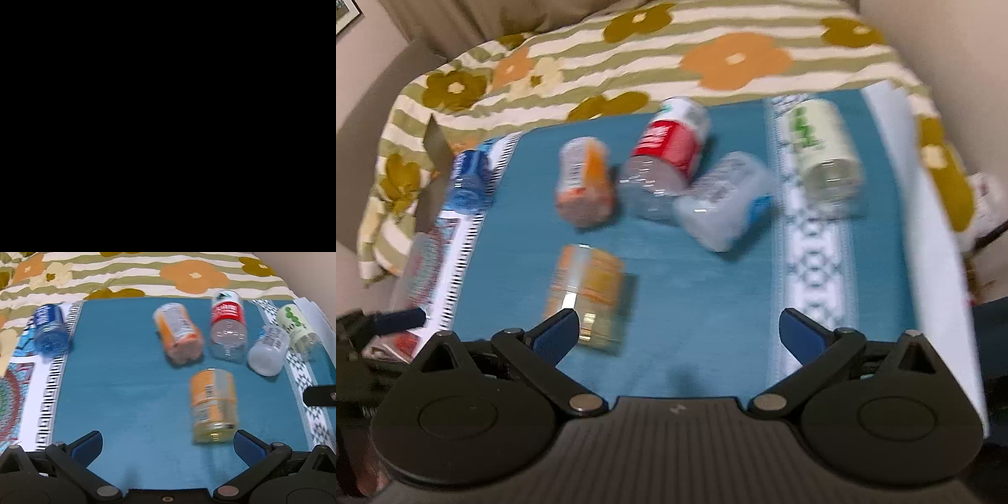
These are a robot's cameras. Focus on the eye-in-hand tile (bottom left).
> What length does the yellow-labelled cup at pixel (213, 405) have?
Physically, the yellow-labelled cup at pixel (213, 405) is about 9.4 cm in length.
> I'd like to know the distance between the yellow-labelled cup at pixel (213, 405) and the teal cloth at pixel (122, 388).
The yellow-labelled cup at pixel (213, 405) and the teal cloth at pixel (122, 388) are 13.7 cm apart.
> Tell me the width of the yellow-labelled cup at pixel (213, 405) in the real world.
To fit around the yellow-labelled cup at pixel (213, 405), the fingers should spread 5.5 cm.
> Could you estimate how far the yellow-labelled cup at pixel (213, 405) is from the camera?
The depth of the yellow-labelled cup at pixel (213, 405) is 22.3 cm.
